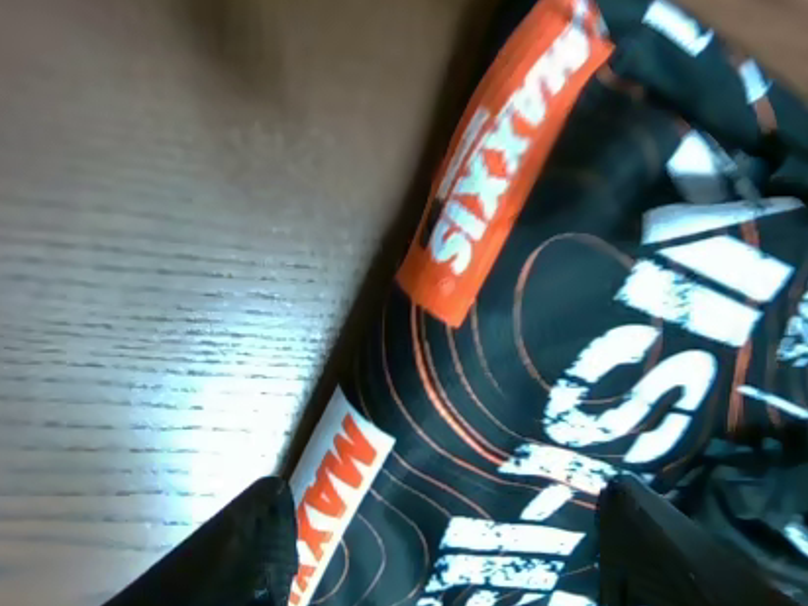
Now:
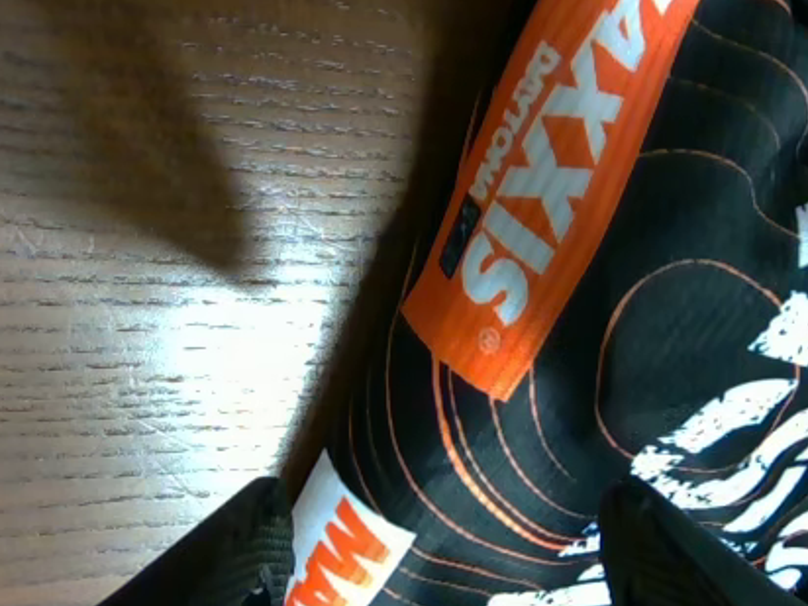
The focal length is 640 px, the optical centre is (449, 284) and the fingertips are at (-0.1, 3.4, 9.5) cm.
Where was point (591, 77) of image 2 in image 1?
[509, 127]
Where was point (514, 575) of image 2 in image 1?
[466, 491]
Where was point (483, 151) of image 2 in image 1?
[445, 170]
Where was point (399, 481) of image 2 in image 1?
[386, 396]
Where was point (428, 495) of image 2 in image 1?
[406, 407]
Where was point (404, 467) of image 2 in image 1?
[391, 385]
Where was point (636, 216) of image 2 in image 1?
[538, 206]
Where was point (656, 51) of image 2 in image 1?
[552, 114]
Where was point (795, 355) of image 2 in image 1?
[651, 308]
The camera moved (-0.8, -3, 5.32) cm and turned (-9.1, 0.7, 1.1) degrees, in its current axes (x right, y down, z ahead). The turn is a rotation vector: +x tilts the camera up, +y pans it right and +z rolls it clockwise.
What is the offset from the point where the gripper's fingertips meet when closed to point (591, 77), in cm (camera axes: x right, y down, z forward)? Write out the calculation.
Match in image 1: (509, 127)
Lens distortion: small
With the camera's turn undone = (509, 127) rotated by (9.1, -0.7, -1.1) degrees = (500, 13)
Disparity in x = 500 - 591 = -91 px
Pixels from centre = 500 - 449 = 51 px
Depth = (focal length × move right - pixels from centre × move ahead) / disparity = (640 × (-0.8) - 51 × 5.32) / (-91) = (-512 - 271.32) / (-91) = -783.32 / (-91) = 8.6 cm
Right of the camera = (x - centre x) × depth / focal length = (591 - 449) × 8.6 / 640 = 1.9 cm
Down from the camera = (y - centre y) × depth / focal length = (77 - 284) × 8.6 / 640 = -2.8 cm
From the fingertips = (right, down, depth) - fingertips = (1.9, -2.8, 8.6) - (-0.1, 3.4, 9.5) = (2.0, -6.2, -0.9) cm
Between the fingers? no
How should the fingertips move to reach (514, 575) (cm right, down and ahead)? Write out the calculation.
Match in image 1: (466, 491)
Lens distortion: small
With the camera's turn undone = (466, 491) rotated by (9.1, -0.7, -1.1) degrees = (461, 383)
Disparity in y = 383 - 575 = -192 px
Pixels from centre = 383 - 284 = 99 px
Depth = (focal length × move down - pixels from centre × move ahead) / disparity = (640 × (-3) - 99 × 5.32) / (-192) = (-1920 - 526.68) / (-192) = -2446.68 / (-192) = 12.7 cm
Right of the camera = (x - centre x) × depth / focal length = (514 - 449) × 12.7 / 640 = 1.3 cm
Down from the camera = (y - centre y) × depth / focal length = (575 - 284) × 12.7 / 640 = 5.8 cm
From the fingertips = (right, down, depth) - fingertips = (1.3, 5.8, 12.7) - (-0.1, 3.4, 9.5) = (1.4, 2.4, 3.2) cm
Between the fingers? no
